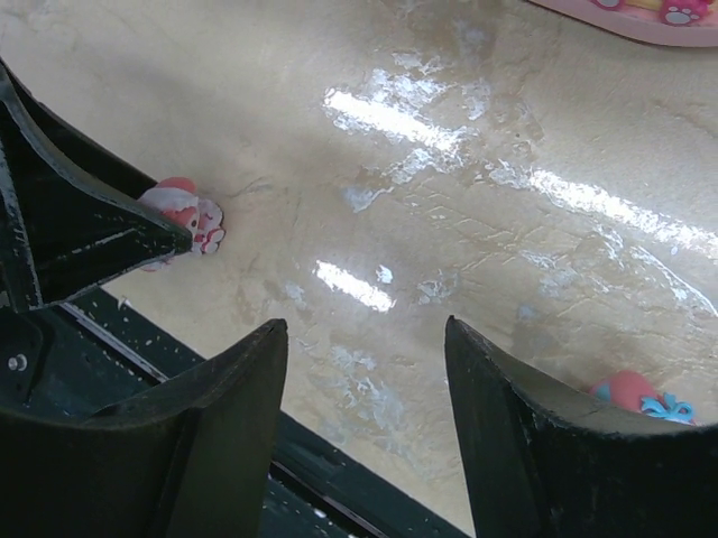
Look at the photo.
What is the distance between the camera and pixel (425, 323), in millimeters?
241 millimetres

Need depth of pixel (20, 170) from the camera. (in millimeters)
168 millimetres

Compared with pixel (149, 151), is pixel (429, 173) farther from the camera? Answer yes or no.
no

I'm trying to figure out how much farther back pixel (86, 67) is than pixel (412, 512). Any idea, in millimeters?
75 millimetres

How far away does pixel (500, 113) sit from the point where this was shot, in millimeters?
223 millimetres

